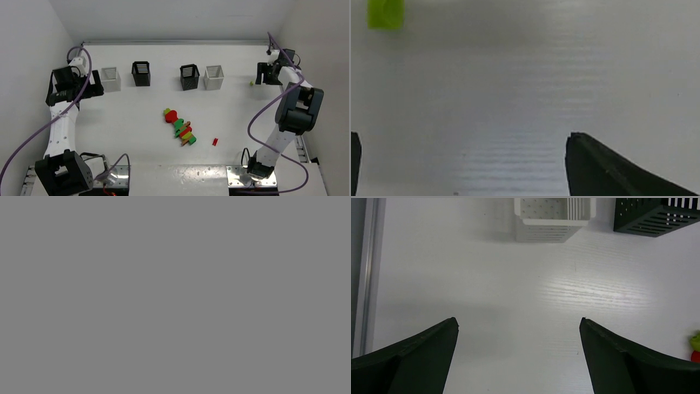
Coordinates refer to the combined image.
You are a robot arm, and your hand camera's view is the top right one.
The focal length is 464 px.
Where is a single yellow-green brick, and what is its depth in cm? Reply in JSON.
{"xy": [385, 8], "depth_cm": 18.9}
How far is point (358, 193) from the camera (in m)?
0.224
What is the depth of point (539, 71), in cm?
20.8
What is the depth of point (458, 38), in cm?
20.4
